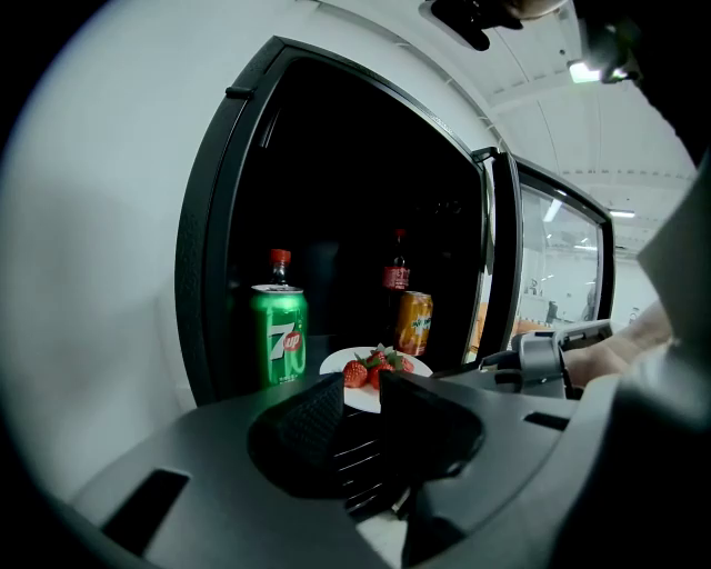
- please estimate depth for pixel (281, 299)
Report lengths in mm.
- Depth: 143 millimetres.
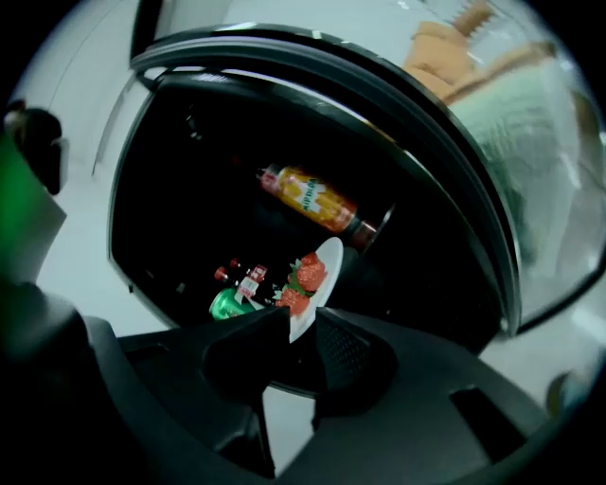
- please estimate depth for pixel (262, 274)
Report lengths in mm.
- Depth: 329 millimetres.
